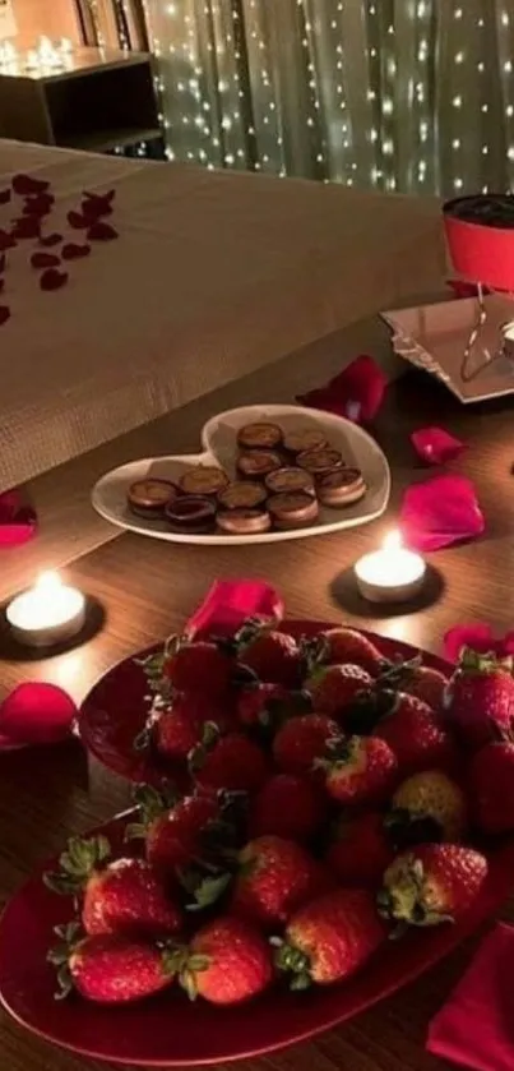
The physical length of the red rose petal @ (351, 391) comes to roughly 0.052 m.
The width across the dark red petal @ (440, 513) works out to 0.043 m.
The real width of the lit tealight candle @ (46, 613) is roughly 0.041 m.
